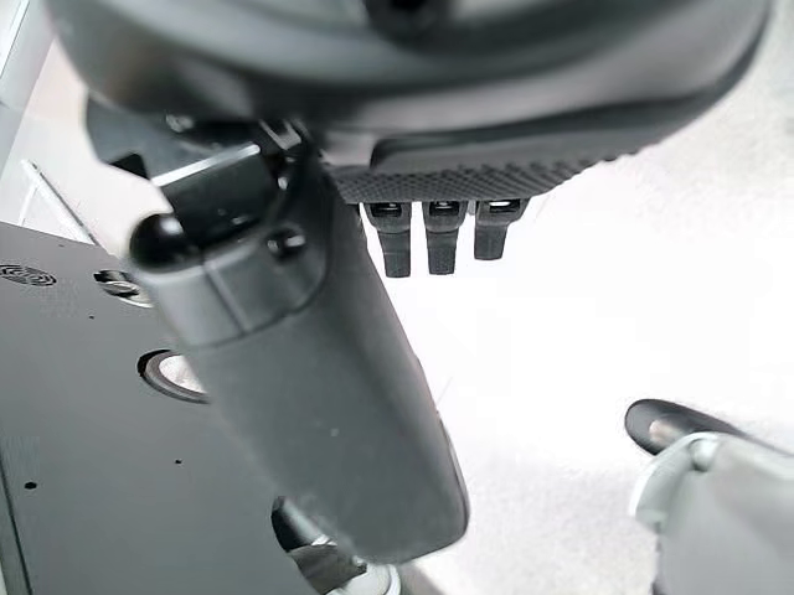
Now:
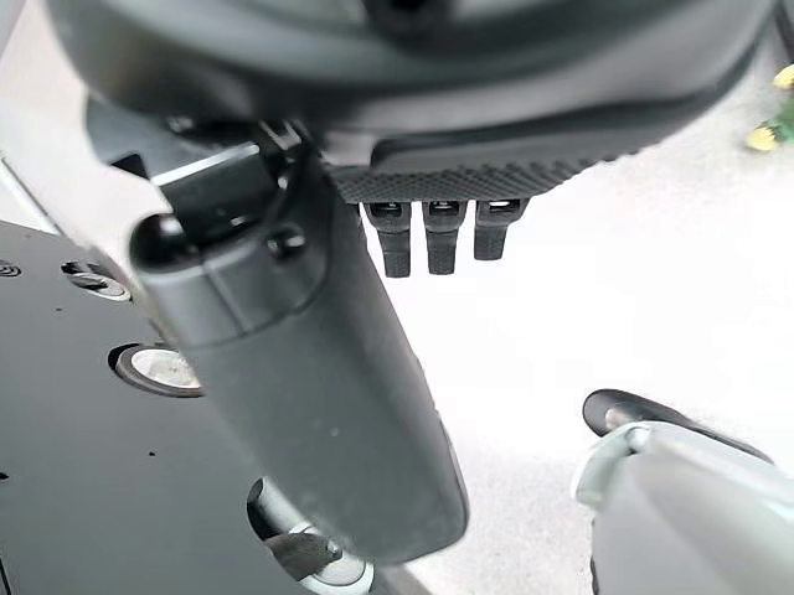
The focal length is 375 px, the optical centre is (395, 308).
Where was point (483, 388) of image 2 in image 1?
[513, 397]
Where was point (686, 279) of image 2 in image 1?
[736, 281]
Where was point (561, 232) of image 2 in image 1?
[596, 232]
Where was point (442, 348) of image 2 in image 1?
[469, 355]
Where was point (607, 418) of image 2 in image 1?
[652, 430]
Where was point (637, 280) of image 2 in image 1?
[681, 283]
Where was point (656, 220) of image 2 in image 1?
[702, 217]
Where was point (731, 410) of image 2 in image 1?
[788, 424]
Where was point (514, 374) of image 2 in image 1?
[546, 383]
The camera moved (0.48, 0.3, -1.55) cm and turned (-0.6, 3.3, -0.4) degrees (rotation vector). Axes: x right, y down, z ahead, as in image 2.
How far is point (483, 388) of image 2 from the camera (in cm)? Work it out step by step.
Same point in image 1: (513, 397)
Lens distortion: small
Corrected for the turn = (513, 397) rotated by (0.6, -3.3, 0.4) degrees = (489, 392)
Shift in x = 489 - 483 = 6 px, too small to triangulate
Depth by eye ≈ 54.4 cm
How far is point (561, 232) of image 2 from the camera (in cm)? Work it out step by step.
Same point in image 1: (596, 232)
Lens distortion: small
Corrected for the turn = (596, 232) rotated by (0.6, -3.3, 0.4) degrees = (570, 231)
Shift in x = 570 - 561 = 9 px, too small to triangulate
Depth by eye ≈ 52.2 cm
